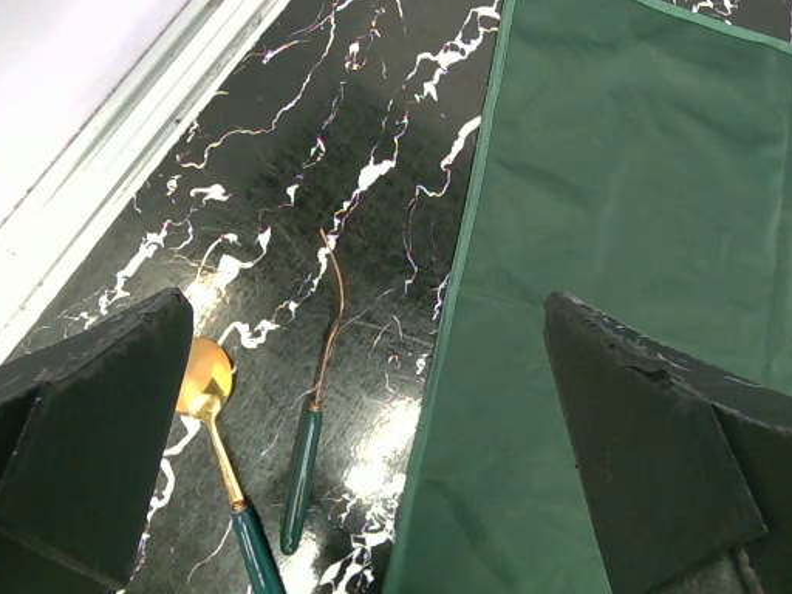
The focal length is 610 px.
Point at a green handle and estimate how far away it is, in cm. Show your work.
Position in the image: (310, 423)
Opposite edges: (286, 554), (313, 400)
Apparent size = √((313 − 286)² + (554 − 400)²) = 156 px
Physical size ≈ 9.0 cm
Depth = focal length × physical size ÷ apparent size = 610 × 9.0 ÷ 156 = 35.2 cm
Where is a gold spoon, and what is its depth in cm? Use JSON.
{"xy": [208, 385], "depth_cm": 35.3}
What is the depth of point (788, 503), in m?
0.065
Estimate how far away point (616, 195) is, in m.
0.413
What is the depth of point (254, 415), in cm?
36.2
